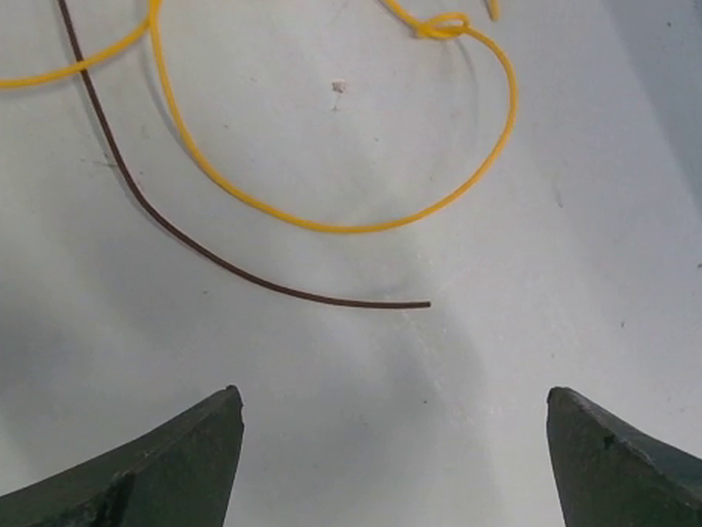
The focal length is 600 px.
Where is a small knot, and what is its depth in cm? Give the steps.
Pixel: (449, 25)
Endpoints: (417, 25), (469, 25)
Span in the image = 469 - 417 = 52 px
Real span ~ 1.7 cm
Depth = focal length * real span / span in the image = 600 * 1.7 / 52 = 19.6 cm
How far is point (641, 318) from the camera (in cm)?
21.3
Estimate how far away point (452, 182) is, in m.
0.192
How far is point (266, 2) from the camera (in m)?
0.175
